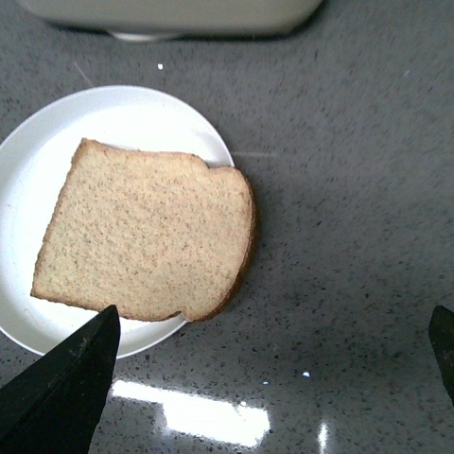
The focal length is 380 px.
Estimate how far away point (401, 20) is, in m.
0.279
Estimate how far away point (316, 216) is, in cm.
24.8
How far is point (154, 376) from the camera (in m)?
0.232
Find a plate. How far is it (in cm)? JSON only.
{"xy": [21, 182], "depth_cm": 27.6}
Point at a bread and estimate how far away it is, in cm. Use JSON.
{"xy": [151, 232], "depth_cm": 23.2}
